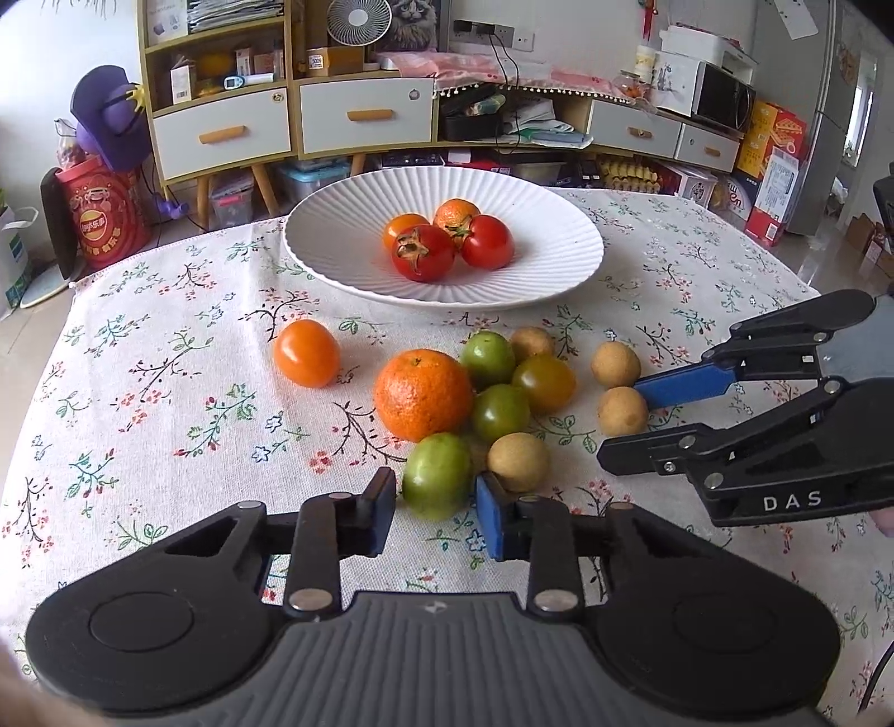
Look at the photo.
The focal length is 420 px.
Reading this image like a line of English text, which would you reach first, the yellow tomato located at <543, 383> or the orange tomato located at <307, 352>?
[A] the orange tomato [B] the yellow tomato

[A]

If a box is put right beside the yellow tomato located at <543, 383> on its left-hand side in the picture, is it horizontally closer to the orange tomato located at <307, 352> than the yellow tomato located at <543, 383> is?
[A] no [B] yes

[B]

